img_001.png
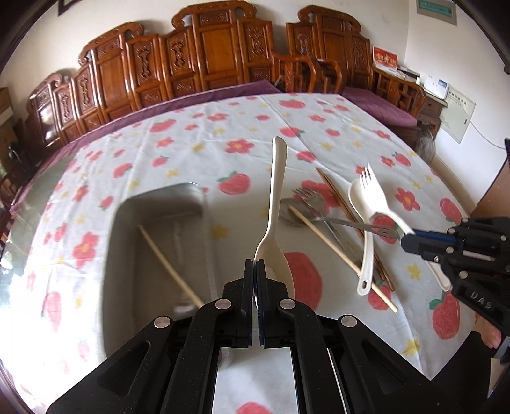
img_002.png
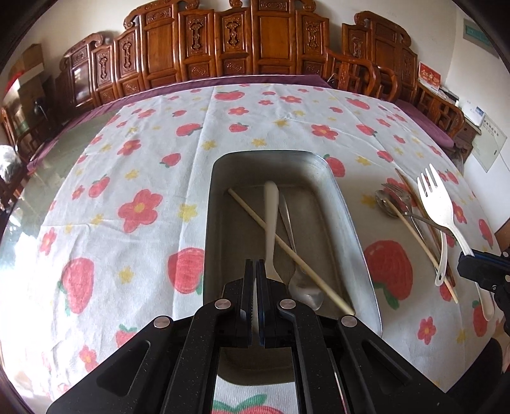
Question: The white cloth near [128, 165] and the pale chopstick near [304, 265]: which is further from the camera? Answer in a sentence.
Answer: Comparing how far the white cloth near [128, 165] and the pale chopstick near [304, 265] are from the camera, the farther is the white cloth.

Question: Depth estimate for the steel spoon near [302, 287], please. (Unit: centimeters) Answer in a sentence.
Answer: The depth of the steel spoon near [302, 287] is 15.7 centimetres.

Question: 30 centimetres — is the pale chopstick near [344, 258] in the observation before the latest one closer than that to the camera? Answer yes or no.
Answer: Yes

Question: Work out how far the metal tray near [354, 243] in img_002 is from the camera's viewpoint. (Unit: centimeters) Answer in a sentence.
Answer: The metal tray near [354, 243] in img_002 sits 14.3 centimetres from the camera.

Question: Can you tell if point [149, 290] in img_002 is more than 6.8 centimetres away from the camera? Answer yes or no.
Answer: Yes

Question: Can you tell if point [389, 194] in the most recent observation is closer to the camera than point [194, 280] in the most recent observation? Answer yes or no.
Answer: No

